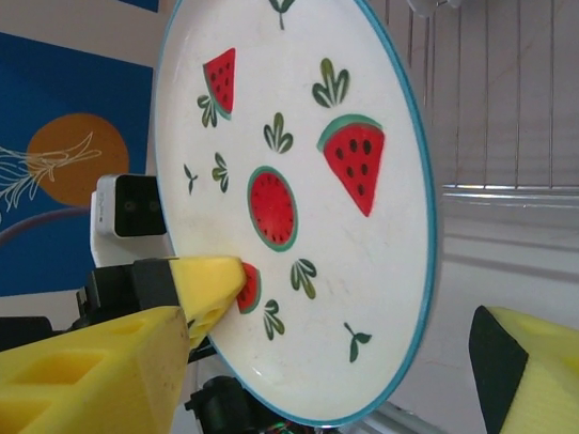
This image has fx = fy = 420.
Operator: To line up sideways with the dish rack seen at (542, 78), should the gripper move to the left or to the right?
Robot: right
Operator: For a robot that picked up the dish rack seen at (542, 78), which way would it carry it to reach the white plate seen at (321, 343), left or right in the frame?
Robot: left
Operator: Would a robot that picked up the white plate seen at (321, 343) and carried it to the dish rack seen at (542, 78) need to move it farther from the camera or closer to the camera?
Robot: farther
Operator: Should the white plate seen at (321, 343) go down or up in the frame in order to reach the dish rack seen at (542, 78)?
Robot: up
